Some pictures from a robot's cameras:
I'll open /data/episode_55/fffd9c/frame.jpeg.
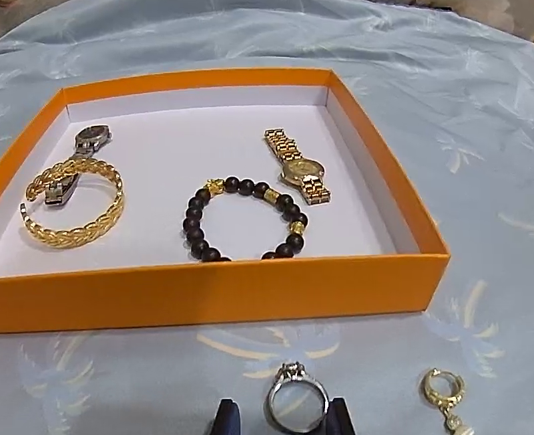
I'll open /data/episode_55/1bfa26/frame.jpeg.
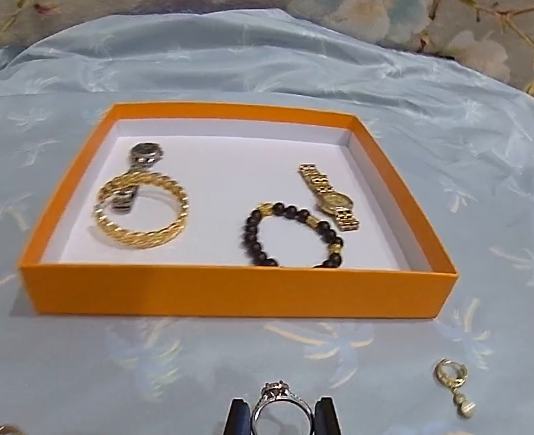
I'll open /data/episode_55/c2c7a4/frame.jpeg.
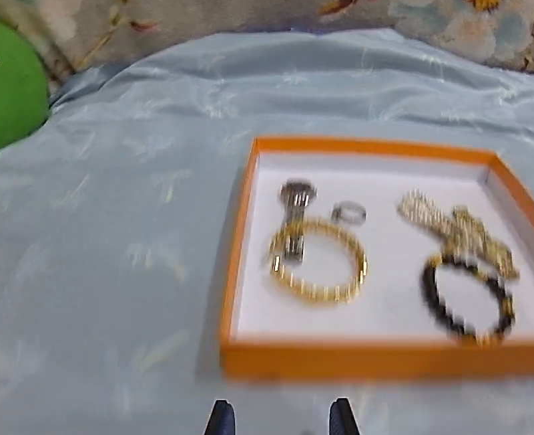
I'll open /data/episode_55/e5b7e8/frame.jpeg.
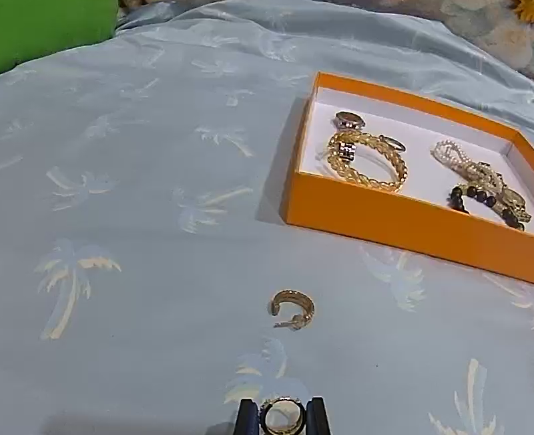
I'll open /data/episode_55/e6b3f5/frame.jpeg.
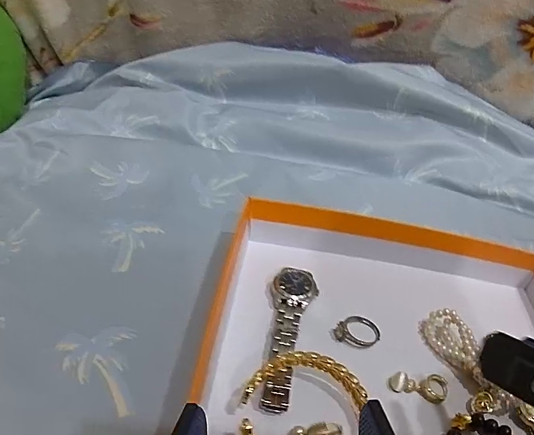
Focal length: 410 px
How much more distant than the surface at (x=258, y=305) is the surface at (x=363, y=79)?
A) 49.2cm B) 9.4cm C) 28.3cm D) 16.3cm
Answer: D
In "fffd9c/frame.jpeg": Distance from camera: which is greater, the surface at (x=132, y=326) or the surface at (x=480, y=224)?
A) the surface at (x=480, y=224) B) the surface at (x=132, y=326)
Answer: A
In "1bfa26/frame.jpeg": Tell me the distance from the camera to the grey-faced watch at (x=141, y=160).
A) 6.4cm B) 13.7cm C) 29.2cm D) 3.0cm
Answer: C
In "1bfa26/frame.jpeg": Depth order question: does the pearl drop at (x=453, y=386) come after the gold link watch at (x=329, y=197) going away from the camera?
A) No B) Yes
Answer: A
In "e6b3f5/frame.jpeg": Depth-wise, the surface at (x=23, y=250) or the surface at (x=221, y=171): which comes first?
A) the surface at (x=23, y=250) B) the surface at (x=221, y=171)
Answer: A
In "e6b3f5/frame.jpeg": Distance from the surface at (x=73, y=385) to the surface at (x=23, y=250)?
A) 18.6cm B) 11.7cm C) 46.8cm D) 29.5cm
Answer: B
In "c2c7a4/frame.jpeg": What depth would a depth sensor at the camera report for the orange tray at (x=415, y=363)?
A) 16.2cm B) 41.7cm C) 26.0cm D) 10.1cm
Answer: A
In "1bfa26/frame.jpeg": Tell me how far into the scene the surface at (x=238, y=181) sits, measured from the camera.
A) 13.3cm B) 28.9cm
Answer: B
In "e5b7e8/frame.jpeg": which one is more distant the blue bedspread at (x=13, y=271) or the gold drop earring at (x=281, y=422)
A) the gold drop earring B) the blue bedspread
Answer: B
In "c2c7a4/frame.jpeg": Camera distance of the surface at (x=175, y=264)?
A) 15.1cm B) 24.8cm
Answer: B
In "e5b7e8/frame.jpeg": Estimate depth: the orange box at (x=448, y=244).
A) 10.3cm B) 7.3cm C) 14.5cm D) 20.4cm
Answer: D
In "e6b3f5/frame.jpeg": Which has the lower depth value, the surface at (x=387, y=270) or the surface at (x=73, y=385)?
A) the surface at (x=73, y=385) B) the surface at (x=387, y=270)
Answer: A
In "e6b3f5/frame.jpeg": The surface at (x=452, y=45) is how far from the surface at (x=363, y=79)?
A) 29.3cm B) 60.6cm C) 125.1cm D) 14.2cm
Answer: D
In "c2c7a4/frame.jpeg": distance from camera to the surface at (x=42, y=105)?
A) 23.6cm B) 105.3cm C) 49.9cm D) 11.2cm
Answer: C
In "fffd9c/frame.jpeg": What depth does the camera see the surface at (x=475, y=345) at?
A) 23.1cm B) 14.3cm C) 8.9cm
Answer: B
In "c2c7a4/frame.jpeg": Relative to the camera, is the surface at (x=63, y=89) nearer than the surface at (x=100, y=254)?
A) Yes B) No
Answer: B
